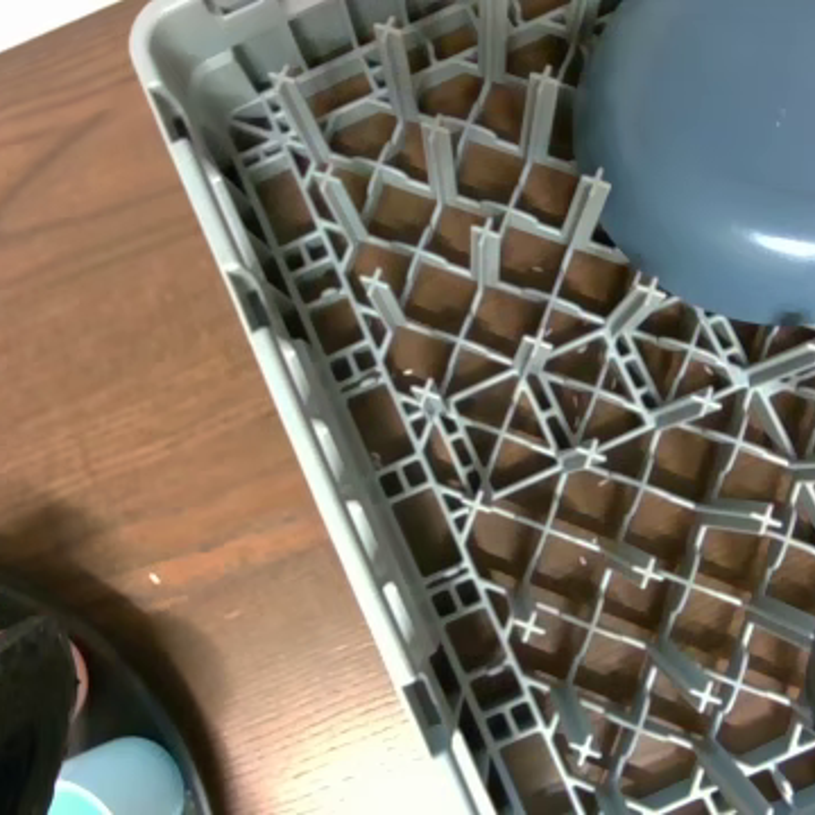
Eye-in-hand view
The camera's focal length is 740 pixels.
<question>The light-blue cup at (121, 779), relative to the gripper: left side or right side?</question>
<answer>left</answer>
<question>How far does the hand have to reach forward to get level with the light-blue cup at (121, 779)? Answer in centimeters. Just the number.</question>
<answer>15.7</answer>
